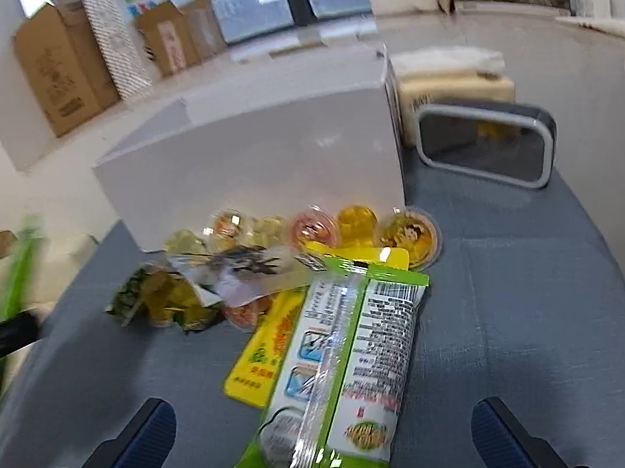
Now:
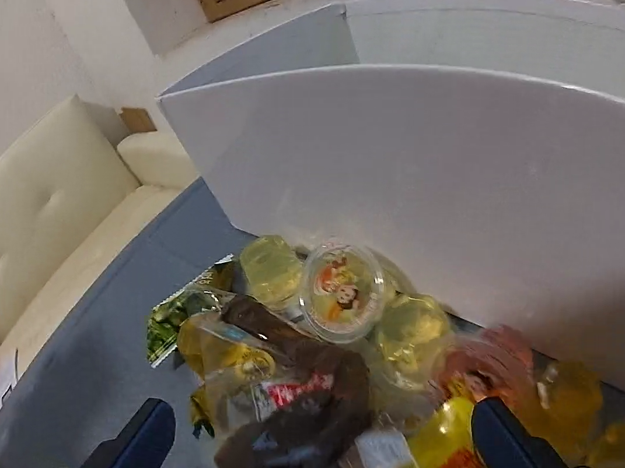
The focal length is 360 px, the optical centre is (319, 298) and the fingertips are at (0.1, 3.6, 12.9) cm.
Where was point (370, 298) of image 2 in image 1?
[244, 227]
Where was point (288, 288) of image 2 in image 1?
[197, 250]
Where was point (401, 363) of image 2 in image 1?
[272, 243]
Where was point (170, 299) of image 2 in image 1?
[126, 282]
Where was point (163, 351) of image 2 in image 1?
[130, 312]
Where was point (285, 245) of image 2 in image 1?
[187, 231]
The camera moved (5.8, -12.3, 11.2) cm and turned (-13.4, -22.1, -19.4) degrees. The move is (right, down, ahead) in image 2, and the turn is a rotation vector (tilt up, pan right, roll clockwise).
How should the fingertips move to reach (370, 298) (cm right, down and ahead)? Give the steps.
Match in image 1: (244, 227)
Lens distortion: small
Corrected for the turn = (244, 227) rotated by (13.4, 22.1, 19.4) degrees = (428, 134)
Parallax in y = 134 - 298 = -164 px
Pixels from centre = 134 - 298 = -164 px
Depth = (focal length · move down - pixels from centre · move ahead) / parallax = (360 · (-12.3) - (-164) · 11.2) / (-164) = (-4428 - (-1836.8)) / (-164) = -2591.2 / (-164) = 15.8 cm
Right of the camera = (x - centre x) · depth / focal length = (370 - 319) · 15.8 / 360 = 2.2 cm
Down from the camera = (y - centre y) · depth / focal length = (298 - 298) · 15.8 / 360 = 0.0 cm
From the fingertips = (right, down, depth) - fingertips = (2.2, 0.0, 15.8) - (0.1, 3.6, 12.9) = (2.1, -3.6, 2.9) cm
Between the fingers? no
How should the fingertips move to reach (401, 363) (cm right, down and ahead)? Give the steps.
Match in image 1: (272, 243)
Lens distortion: small
Corrected for the turn = (272, 243) rotated by (13.4, 22.1, 19.4) degrees = (452, 160)
Parallax in y = 160 - 363 = -203 px
Pixels from centre = 160 - 298 = -138 px
Depth = (focal length · move down - pixels from centre · move ahead) / parallax = (360 · (-12.3) - (-138) · 11.2) / (-203) = (-4428 - (-1545.6)) / (-203) = -2882.4 / (-203) = 14.2 cm
Right of the camera ≈ 3.3 cm
Down from the camera ≈ 2.7 cm
From the fingertips = (right, down, depth) - fingertips = (3.3, 2.7, 14.2) - (0.1, 3.6, 12.9) = (3.2, -0.9, 1.3) cm
Between the fingers? maybe
